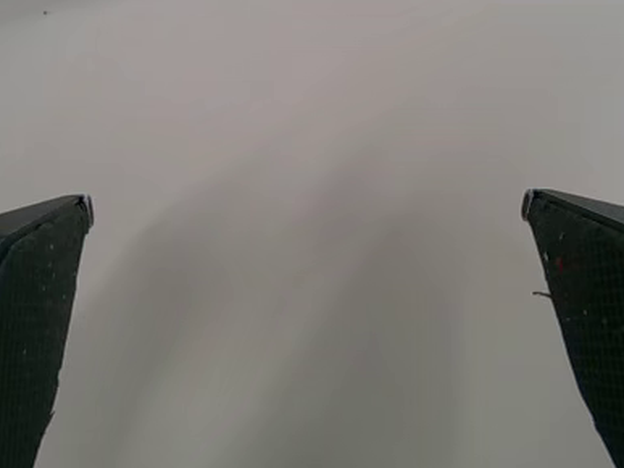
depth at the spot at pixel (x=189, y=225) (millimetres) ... 142
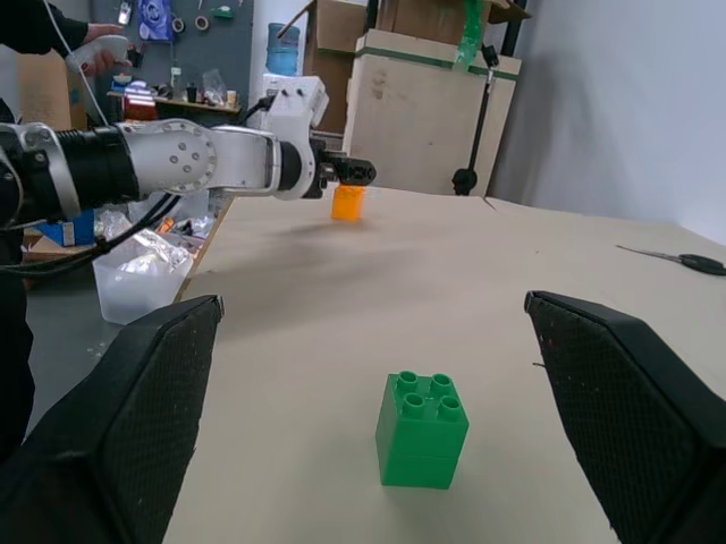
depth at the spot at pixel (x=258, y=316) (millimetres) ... 309
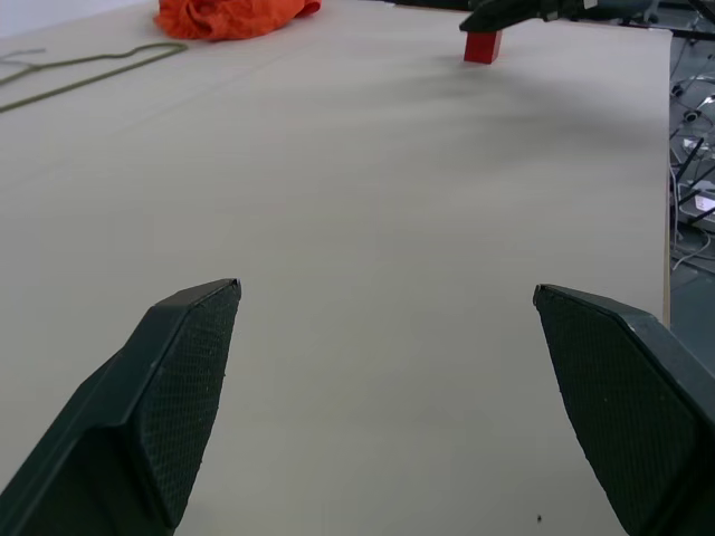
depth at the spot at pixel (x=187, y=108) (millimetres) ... 424
